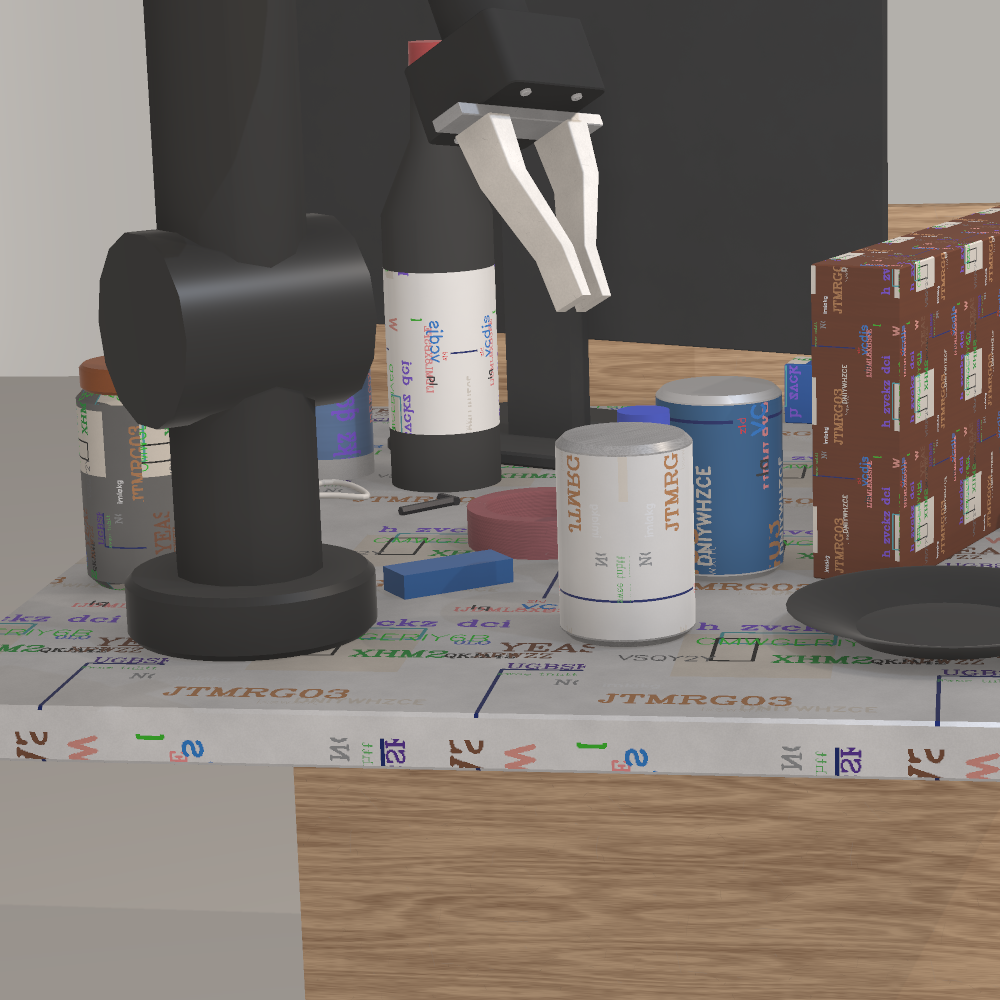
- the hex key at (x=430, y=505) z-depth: 5.9ft
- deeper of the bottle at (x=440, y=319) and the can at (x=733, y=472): the bottle
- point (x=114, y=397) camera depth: 5.2ft
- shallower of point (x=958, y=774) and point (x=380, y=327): point (x=958, y=774)
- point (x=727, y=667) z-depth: 4.7ft
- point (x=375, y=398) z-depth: 7.3ft
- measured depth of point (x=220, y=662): 4.8ft
